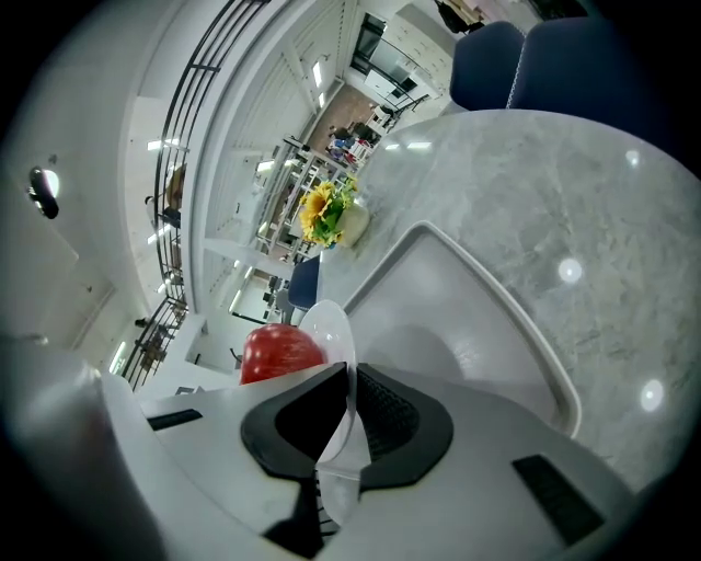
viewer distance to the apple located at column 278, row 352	12.3 cm
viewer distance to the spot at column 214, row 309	409.1 cm
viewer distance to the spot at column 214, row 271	326.9 cm
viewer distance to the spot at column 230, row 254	253.2 cm
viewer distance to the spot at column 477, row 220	15.9 cm
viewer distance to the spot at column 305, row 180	226.9 cm
